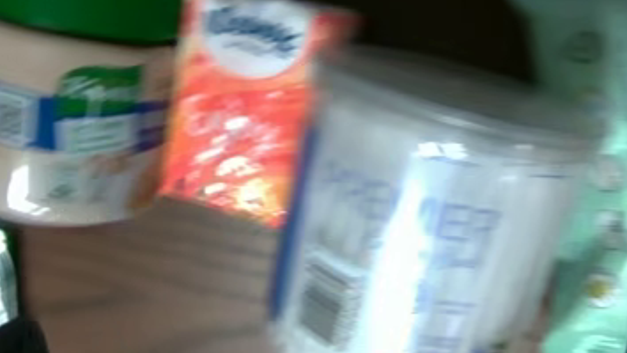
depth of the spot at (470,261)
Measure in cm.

13.1

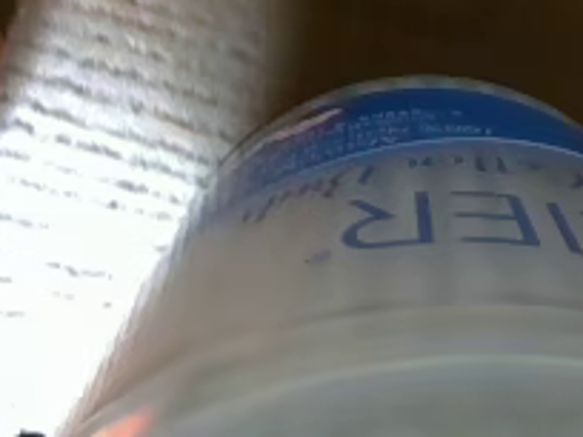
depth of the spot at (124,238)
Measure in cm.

13.9

